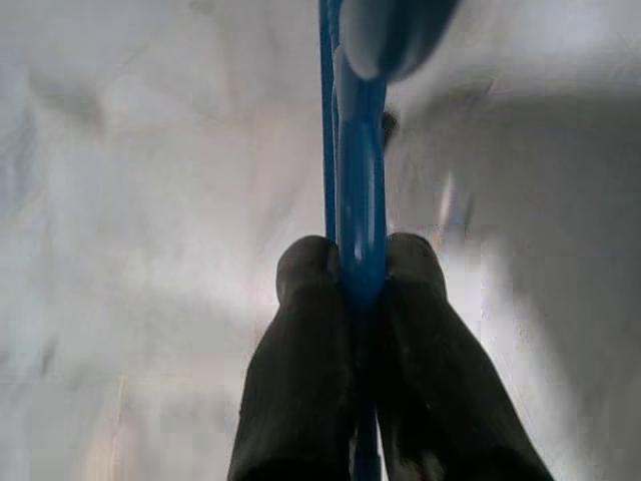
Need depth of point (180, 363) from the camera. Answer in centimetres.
66.5 centimetres.
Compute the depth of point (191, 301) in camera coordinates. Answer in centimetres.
64.5 centimetres.
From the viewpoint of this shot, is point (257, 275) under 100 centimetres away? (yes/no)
Yes.
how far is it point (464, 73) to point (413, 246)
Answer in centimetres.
54.0 centimetres.
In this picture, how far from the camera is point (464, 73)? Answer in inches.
21.3 inches.
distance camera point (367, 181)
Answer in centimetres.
7.3 centimetres.
